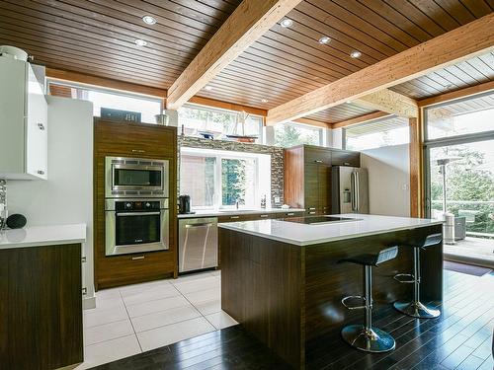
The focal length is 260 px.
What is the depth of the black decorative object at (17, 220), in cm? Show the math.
Endpoints: (6, 221), (26, 221)
Real span ≈ 19.4 cm
Span in pixels = 26 - 6 = 20 px
Depth = focal length * real span / span in pixels = 260 * 19.4 / 20 = 252.2 cm
